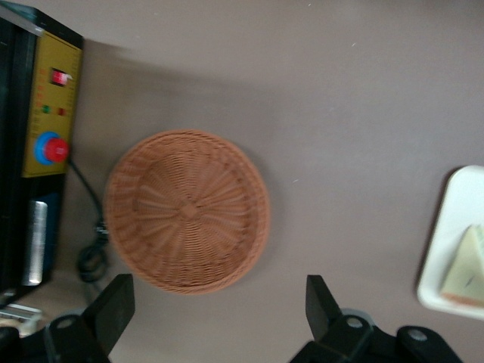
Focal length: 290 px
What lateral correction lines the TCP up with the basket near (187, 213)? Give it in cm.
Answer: left 9.2
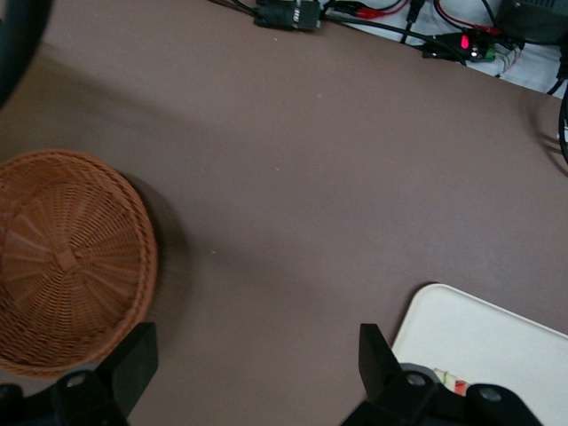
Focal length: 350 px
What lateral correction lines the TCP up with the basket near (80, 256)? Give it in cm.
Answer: left 26.9
